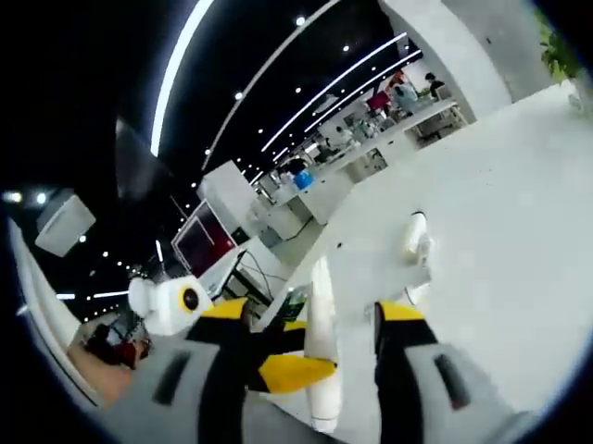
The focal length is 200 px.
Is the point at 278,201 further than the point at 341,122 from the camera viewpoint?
No

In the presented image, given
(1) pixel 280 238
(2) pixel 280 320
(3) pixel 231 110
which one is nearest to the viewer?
(2) pixel 280 320

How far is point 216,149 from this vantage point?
160.95 inches

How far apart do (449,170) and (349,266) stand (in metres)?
0.463

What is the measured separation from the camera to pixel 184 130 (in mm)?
2555

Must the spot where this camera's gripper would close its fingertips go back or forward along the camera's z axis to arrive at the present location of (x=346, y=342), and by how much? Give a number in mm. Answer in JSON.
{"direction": "forward", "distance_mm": 159}

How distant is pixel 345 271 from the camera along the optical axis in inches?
19.40

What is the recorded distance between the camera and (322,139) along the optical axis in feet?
16.628

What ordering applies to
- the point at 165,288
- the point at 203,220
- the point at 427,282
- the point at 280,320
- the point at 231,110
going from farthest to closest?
1. the point at 231,110
2. the point at 203,220
3. the point at 280,320
4. the point at 427,282
5. the point at 165,288

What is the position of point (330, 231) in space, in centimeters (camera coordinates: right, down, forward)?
(8.9, 6.4, 81.6)

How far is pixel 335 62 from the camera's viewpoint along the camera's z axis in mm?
3373

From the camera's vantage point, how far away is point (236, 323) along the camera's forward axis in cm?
8.1

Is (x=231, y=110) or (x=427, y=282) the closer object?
(x=427, y=282)

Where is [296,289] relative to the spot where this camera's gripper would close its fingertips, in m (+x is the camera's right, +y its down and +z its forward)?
(-0.053, 0.172, 0.452)

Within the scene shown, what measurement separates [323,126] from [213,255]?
16.665 feet

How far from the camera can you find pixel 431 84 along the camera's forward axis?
2656 millimetres

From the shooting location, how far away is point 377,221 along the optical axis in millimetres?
603

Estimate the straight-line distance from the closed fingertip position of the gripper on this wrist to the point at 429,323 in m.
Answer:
0.212

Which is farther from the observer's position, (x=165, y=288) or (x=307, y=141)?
(x=307, y=141)

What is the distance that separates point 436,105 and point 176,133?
398.9 cm

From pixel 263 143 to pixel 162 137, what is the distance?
121.98 inches

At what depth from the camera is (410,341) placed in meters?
0.062

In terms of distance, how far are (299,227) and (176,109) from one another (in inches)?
128.49

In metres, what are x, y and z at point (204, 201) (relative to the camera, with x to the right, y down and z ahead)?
(-0.411, -0.061, 0.682)

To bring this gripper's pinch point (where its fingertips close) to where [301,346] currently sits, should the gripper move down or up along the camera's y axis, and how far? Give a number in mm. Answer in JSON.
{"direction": "down", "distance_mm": 62}

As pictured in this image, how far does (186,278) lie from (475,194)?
0.563 m

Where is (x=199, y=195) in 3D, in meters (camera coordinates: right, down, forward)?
(-3.004, -0.577, 4.710)
